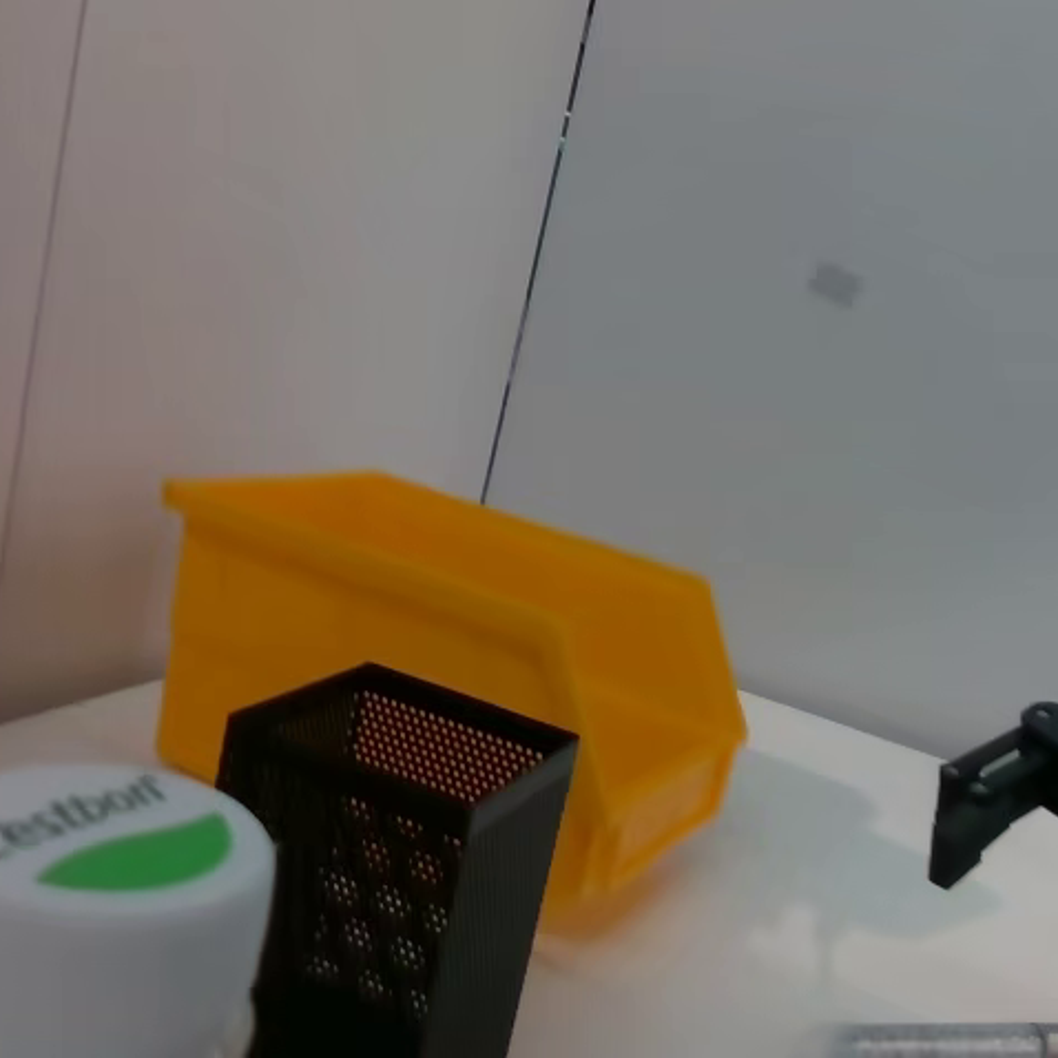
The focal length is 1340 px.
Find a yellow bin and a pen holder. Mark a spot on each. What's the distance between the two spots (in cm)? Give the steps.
Yellow bin: pixel (315, 576), depth ≈ 50.4 cm
Pen holder: pixel (408, 797), depth ≈ 32.1 cm
Offset across the image ≈ 7.2 cm
Depth offset = 50.4 - 32.1 = 18.3 cm
Distance = √(offset across the image² + depth offset²) = √(7.2² + 18.3²) = 19.7 cm
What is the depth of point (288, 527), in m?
0.504
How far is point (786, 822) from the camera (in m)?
0.655
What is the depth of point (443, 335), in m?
0.823
